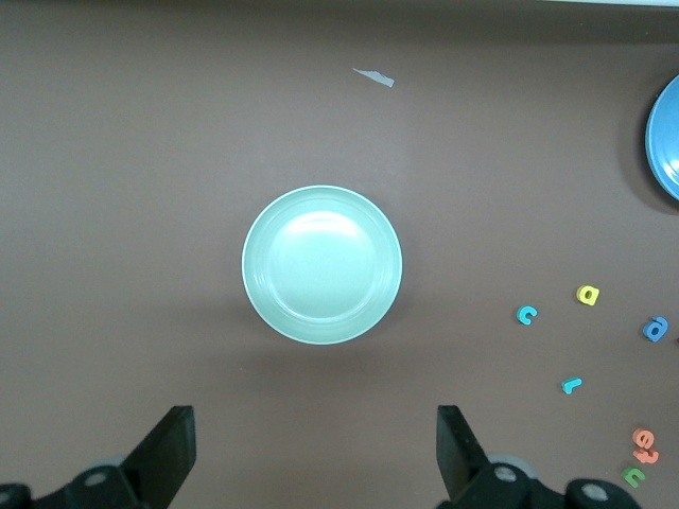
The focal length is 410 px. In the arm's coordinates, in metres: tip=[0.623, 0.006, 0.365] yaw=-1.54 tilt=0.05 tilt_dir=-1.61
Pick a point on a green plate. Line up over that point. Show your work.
Green plate: pixel (321, 265)
Going straight down, the gripper lands at: (321, 282)
Error right in the image: about 0.002 m
Error up in the image: about 0.021 m
Image right, in the arm's axes = (cos(yaw), sin(yaw)) = (cos(-1.54), sin(-1.54)) = (0.031, -1.000)
Image up, in the arm's axes = (-sin(yaw), cos(yaw)) = (1.000, 0.031)
Move = error right * image right + error up * image up = 0.002 * (0.031, -1.000) + 0.021 * (1.000, 0.031) = (0.021, -0.001) m
Target = tip + move = (0.623, 0.006) + (0.021, -0.001) = (0.644, 0.005) m
Length of the move = sqrt(0.021^2 + (-0.001)^2) = 0.021 m
Lined up already (within 0.02 m)? 0.021 >= 0.02, so no
